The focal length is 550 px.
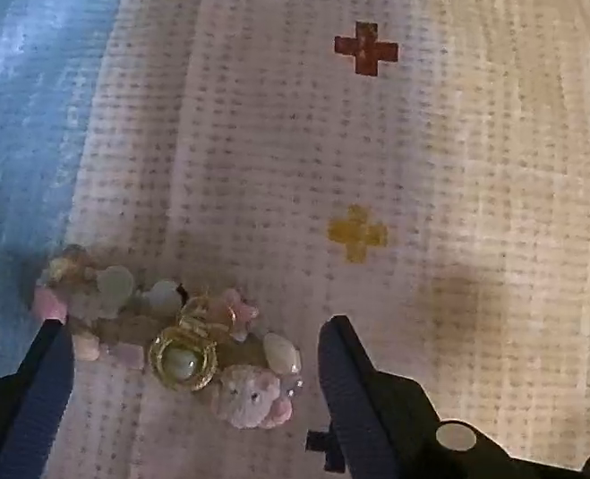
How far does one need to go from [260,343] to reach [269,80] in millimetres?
77

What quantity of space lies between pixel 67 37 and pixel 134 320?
9.9 centimetres

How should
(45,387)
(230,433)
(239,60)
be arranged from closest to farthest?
1. (45,387)
2. (230,433)
3. (239,60)

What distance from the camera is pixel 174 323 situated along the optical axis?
0.144m

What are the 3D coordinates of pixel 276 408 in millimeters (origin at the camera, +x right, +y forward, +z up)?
(-4, 140, -44)

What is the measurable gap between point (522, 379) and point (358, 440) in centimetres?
7.7

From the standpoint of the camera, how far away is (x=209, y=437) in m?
0.140

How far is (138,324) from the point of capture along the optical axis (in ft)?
0.476

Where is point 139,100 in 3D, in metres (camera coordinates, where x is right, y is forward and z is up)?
(-0.047, 0.160, 0.042)

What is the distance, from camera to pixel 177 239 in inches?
5.96

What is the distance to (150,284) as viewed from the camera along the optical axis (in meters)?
0.149

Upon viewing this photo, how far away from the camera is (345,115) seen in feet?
0.522

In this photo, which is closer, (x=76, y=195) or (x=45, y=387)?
(x=45, y=387)

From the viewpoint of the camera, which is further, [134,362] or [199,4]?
[199,4]

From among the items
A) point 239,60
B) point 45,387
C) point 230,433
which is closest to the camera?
point 45,387

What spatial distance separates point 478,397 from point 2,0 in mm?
208

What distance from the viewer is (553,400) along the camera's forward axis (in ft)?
0.476

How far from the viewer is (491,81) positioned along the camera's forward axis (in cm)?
16.4

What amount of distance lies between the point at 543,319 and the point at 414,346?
1.64 inches

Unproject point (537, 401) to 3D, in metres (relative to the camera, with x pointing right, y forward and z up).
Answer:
(0.072, 0.145, -0.047)

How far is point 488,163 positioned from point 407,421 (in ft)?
0.322

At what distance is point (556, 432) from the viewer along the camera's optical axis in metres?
0.143
